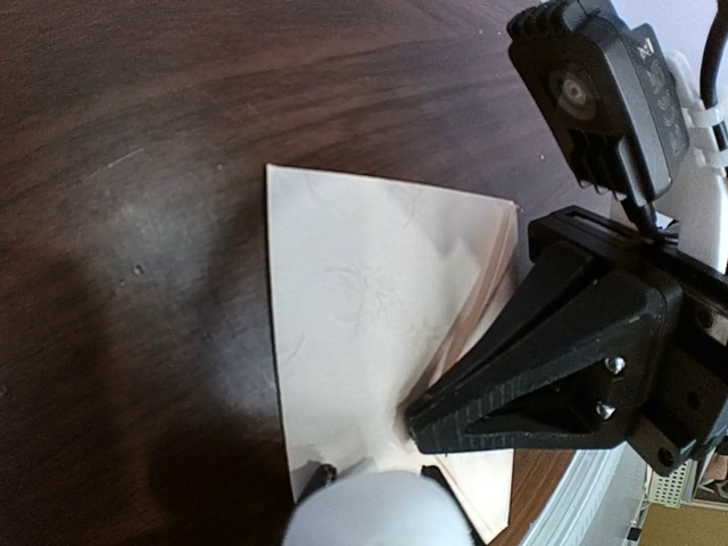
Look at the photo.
The range from the camera to the surface at (225, 395) is 8 centimeters.
From the viewpoint of this photo, the surface at (292, 283) is 9 centimeters away.
The surface at (126, 63) sits 6 centimeters from the camera.
The z-distance from the camera to the surface at (259, 316) is 9 centimeters.
